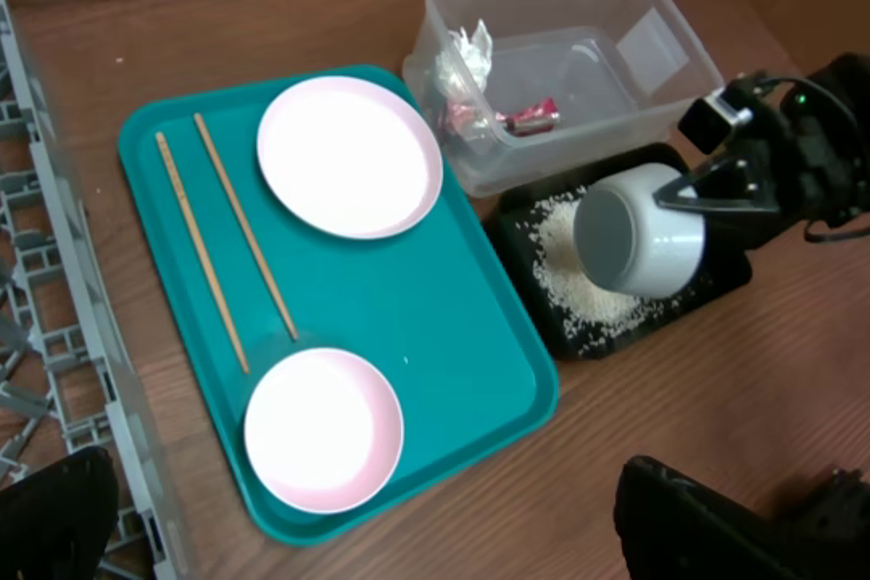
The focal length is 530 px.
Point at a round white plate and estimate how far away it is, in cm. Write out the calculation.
Pixel: (347, 147)
Opposite edges: (264, 114), (435, 200)
Apparent size = √((435 - 264)² + (200 - 114)²) = 191 px
Physical size ≈ 18.6 cm
Distance = focal length × physical size / apparent size = 530 × 18.6 / 191 = 51.6 cm
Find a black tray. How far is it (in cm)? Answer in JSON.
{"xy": [724, 273], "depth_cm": 57.9}
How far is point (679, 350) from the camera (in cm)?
55.8
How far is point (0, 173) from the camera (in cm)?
42.4
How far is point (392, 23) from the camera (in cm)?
62.0
